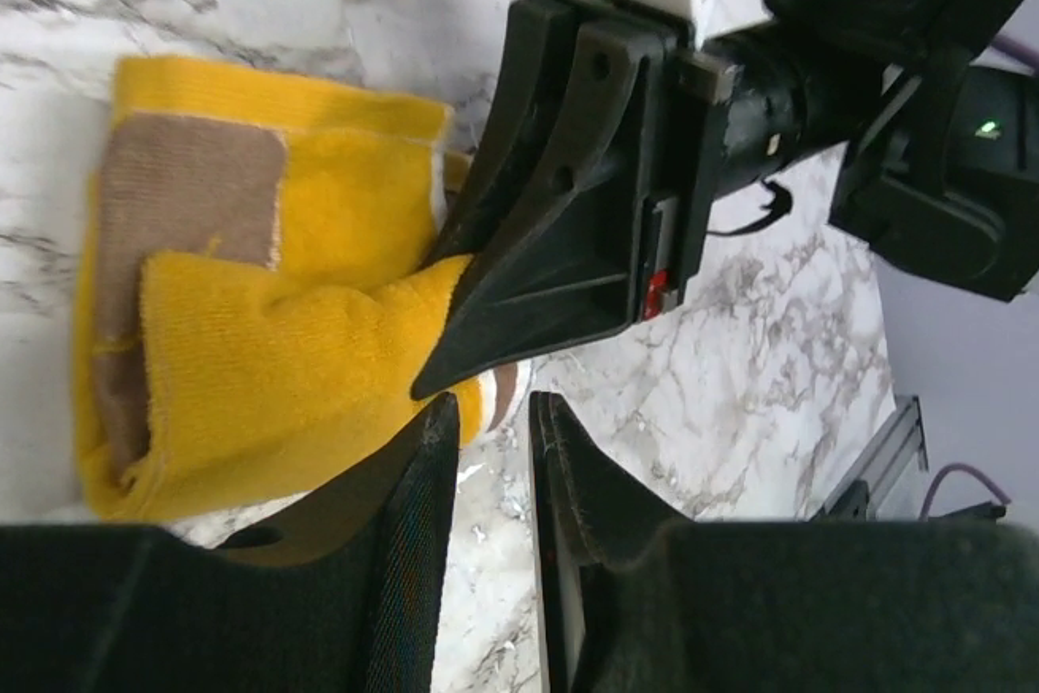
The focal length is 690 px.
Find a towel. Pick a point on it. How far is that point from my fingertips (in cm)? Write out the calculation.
Where the fingertips would meet: at (492, 406), depth: about 14.9 cm
Towel: at (260, 313), depth: about 17.3 cm
Ahead = object depth - fingertip depth = 17.3 - 14.9 = 2.4 cm
Right of the fingertips: about -6.0 cm
Down from the fingertips: about -2.0 cm
Total distance = sqrt(ahead^2 + right^2 + down^2) = sqrt(2.4^2 + (-6.0)^2 + (-2.0)^2) = 6.8 cm
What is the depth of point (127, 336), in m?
0.168
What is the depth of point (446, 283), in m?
0.211
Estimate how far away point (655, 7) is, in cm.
19.4
